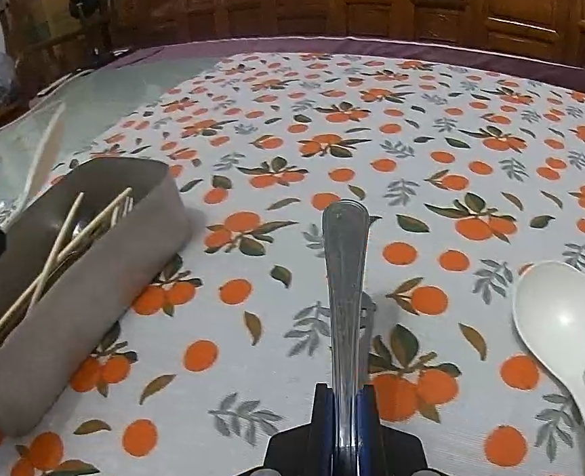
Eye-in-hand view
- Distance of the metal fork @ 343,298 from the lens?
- 0.145 meters.
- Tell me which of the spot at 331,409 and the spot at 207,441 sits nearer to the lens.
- The spot at 331,409.
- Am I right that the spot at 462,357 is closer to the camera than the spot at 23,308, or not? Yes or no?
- Yes.
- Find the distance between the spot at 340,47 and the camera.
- 1.101 meters.
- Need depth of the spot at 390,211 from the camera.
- 0.294 meters.
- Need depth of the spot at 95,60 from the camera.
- 1.689 meters.
